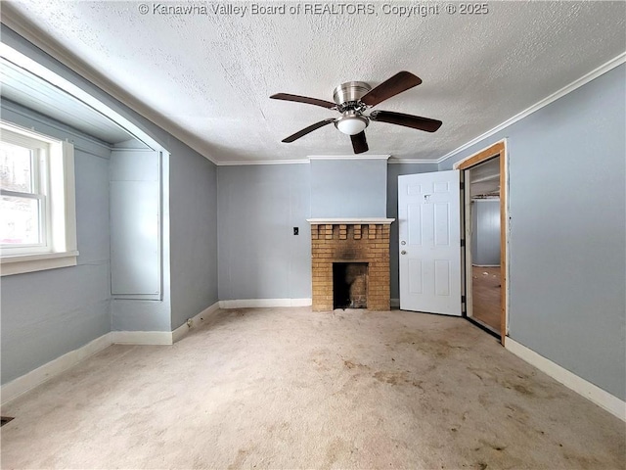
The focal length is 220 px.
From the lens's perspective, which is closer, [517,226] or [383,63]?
[383,63]

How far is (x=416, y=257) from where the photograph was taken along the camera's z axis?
3.30 m

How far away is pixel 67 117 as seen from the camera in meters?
1.93

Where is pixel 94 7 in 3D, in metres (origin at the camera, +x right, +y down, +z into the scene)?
(-1.06, -1.11, 1.09)

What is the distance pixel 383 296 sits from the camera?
3.38 m

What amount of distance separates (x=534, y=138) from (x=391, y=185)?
5.78 ft

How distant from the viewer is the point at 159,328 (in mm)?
2453

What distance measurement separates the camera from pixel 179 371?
196 centimetres

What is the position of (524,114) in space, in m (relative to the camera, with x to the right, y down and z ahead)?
(1.95, -1.11, 2.07)

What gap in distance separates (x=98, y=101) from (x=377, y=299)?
11.9 ft

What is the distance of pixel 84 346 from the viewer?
2154 mm

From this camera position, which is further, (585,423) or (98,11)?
(585,423)

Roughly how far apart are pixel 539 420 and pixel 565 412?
9.4 inches

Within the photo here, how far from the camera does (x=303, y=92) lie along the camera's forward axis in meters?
1.76

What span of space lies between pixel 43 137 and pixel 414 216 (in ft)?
13.3

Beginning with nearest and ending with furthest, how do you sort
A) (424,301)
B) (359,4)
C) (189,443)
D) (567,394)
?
(359,4), (189,443), (567,394), (424,301)

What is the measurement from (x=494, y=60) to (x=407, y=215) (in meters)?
2.10

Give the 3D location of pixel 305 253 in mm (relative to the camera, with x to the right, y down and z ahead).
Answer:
(-118, 291, 3613)

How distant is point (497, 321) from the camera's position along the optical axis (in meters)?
2.85

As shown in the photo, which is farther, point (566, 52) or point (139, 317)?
point (139, 317)

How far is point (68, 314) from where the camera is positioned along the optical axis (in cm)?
203

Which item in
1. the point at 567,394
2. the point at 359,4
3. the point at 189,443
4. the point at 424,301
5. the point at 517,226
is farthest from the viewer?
the point at 424,301

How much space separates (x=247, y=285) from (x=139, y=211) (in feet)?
5.88
